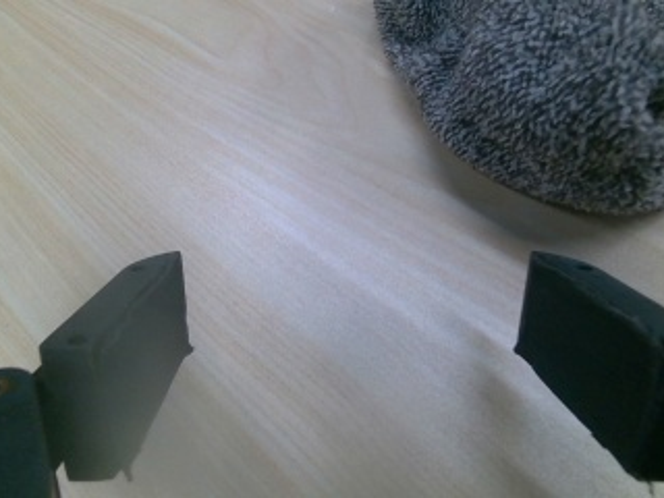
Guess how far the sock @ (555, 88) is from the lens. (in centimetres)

10.5 cm.

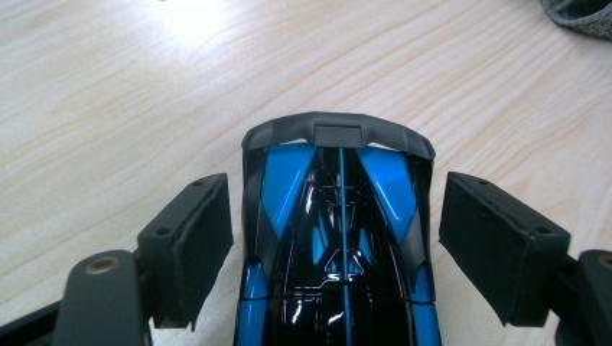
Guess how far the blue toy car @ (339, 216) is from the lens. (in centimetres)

8.7 cm.

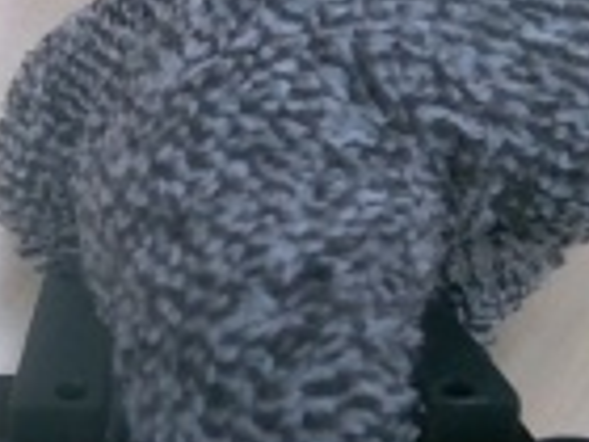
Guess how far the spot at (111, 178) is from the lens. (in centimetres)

7.7 cm.

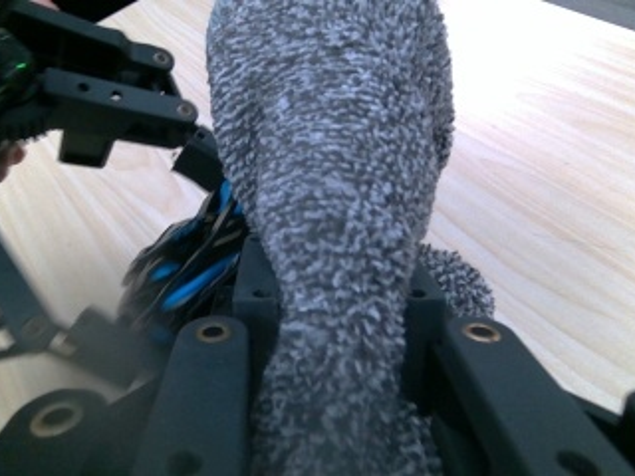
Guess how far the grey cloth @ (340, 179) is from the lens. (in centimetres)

7.6 cm.

